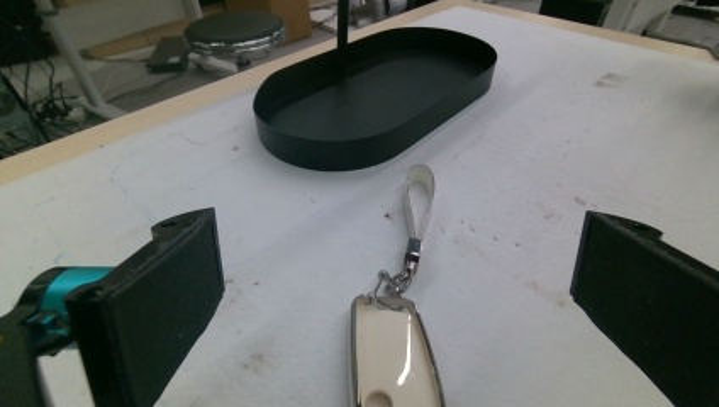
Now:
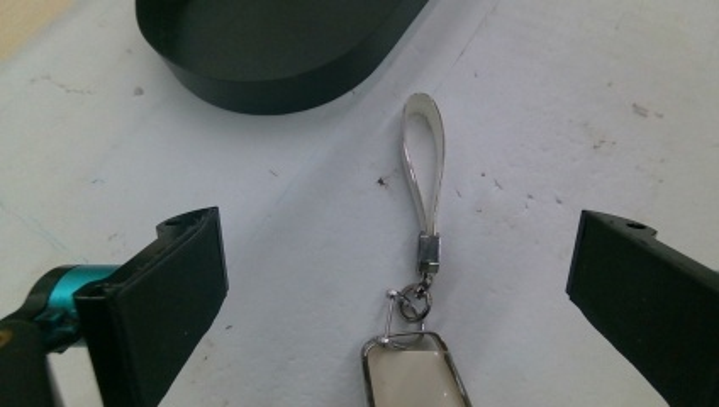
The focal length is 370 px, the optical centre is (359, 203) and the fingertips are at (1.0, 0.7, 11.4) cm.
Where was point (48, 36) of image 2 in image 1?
[190, 116]
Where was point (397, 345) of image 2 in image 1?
[380, 304]
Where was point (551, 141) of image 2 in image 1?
[514, 210]
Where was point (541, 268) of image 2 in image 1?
[500, 283]
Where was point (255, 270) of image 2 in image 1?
[285, 253]
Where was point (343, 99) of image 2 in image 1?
[370, 169]
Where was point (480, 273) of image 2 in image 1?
[452, 278]
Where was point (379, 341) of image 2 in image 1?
[365, 296]
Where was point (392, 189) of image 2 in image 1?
[394, 220]
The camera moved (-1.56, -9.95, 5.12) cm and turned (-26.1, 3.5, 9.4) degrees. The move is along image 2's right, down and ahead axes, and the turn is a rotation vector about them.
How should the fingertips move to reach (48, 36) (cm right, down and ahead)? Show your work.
Same point in image 1: (190, 116)
Lens distortion: small
Without the rotation = (190, 116) rotated by (26.1, -3.5, -9.4) degrees = (85, -63)
Parallax in y = -63 - 36 = -99 px
Pixels from centre = -63 - 203 = -266 px
Depth = (focal length * move down - pixels from centre * move ahead) / parallax = (370 * (-9.95) - (-266) * 5.12) / (-99) = (-3681.5 - (-1361.92)) / (-99) = -2319.58 / (-99) = 23.4 cm
Right of the camera ≈ -19.9 cm
Down from the camera ≈ -10.7 cm
From the fingertips = (right, down, depth) - fingertips = (-19.9, -10.7, 23.4) - (1.0, 0.7, 11.4) = (-20.9, -11.4, 12.0) cm
Would the fingertips close on that exact spot? no
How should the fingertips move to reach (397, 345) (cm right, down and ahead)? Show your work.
Same point in image 1: (380, 304)
Lens distortion: small
Without the rotation = (380, 304) rotated by (26.1, -3.5, -9.4) degrees = (359, 130)
Parallax in y = 130 - 345 = -215 px
Pixels from centre = 130 - 203 = -73 px
Depth = (focal length * move down - pixels from centre * move ahead) / parallax = (370 * (-9.95) - (-73) * 5.12) / (-215) = (-3681.5 - (-373.76)) / (-215) = -3307.74 / (-215) = 15.4 cm
Right of the camera = (x - centre x) * depth / focal length = (397 - 359) * 15.4 / 370 = 1.6 cm
Down from the camera = (y - centre y) * depth / focal length = (345 - 203) * 15.4 / 370 = 5.9 cm
From the fingertips = (right, down, depth) - fingertips = (1.6, 5.9, 15.4) - (1.0, 0.7, 11.4) = (0.6, 5.2, 4.0) cm
Would the fingertips close on that exact spot? no
